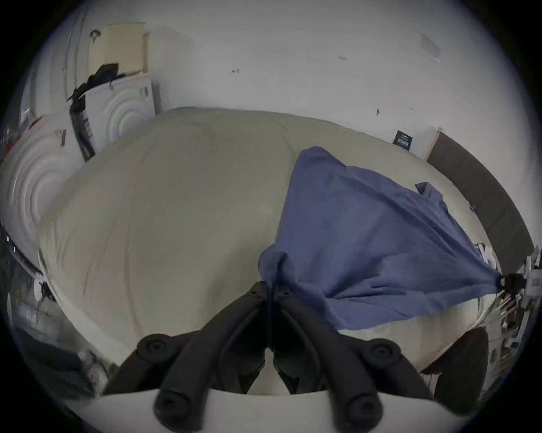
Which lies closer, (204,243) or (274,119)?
(204,243)

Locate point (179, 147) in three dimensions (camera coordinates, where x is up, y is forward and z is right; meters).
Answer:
(0.204, 0.388, -0.267)

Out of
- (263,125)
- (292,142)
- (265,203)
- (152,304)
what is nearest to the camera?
(152,304)

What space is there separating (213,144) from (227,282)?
0.382m

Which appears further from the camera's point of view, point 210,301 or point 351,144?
point 351,144

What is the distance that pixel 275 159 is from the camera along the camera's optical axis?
1.222 ft

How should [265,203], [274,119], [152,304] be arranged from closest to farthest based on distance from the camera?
1. [152,304]
2. [265,203]
3. [274,119]

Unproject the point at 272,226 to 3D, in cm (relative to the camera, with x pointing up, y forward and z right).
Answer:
(-1.4, 23.8, 0.2)

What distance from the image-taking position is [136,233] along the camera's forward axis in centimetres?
20.1

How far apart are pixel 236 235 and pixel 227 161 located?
0.205 meters

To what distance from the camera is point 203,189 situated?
0.276 metres

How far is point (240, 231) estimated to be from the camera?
0.741 ft

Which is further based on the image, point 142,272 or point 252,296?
point 142,272

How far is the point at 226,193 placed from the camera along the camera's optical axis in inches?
10.74

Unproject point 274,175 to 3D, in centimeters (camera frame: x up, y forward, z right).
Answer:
(8.6, 32.2, 0.7)

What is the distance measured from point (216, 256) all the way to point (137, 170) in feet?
1.107

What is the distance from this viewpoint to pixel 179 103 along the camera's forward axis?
0.860m

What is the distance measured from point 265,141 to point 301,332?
0.477 m

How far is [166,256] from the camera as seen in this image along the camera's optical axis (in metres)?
0.188

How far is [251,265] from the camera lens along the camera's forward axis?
196 millimetres

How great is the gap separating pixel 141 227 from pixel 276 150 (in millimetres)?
364

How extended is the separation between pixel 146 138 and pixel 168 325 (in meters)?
0.638

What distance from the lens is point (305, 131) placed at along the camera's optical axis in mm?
588
